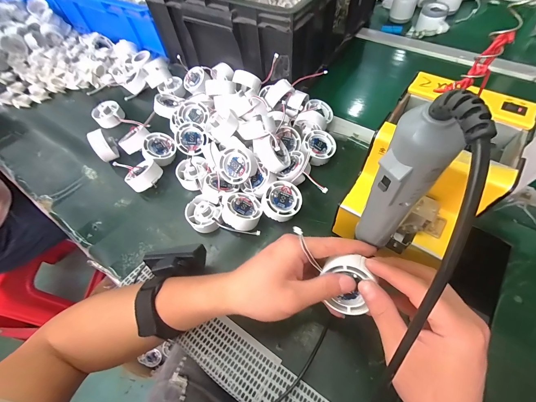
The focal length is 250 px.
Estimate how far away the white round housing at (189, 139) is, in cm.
43.1
